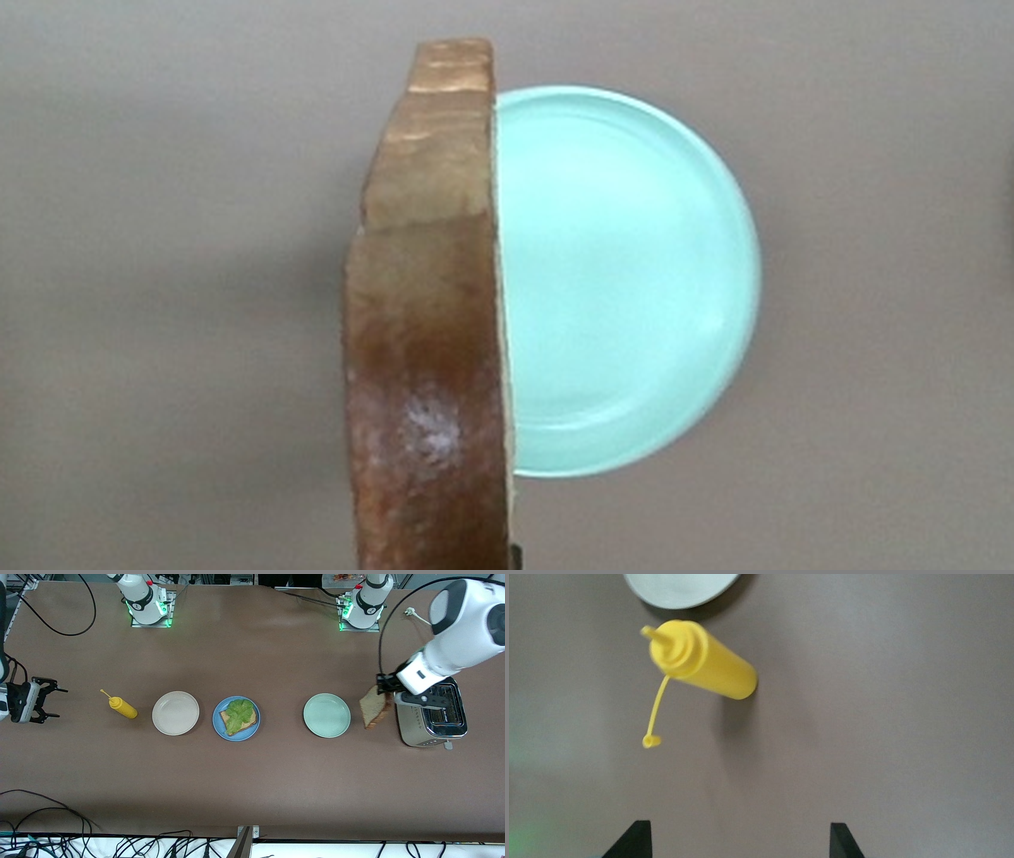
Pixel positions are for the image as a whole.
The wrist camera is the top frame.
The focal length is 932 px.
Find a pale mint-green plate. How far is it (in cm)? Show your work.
Pixel: (636, 274)
Opposite edges: (624, 95), (640, 458)
Span in the image = √((640 − 624)² + (458 − 95)²) = 363 px
Physical span ≈ 19.3 cm
Distance from the camera = focal length × physical span ÷ span in the image = 932 × 19.3 ÷ 363 = 49.6 cm
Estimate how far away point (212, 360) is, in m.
0.473
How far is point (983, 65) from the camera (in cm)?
49.5
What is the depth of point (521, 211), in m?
0.472
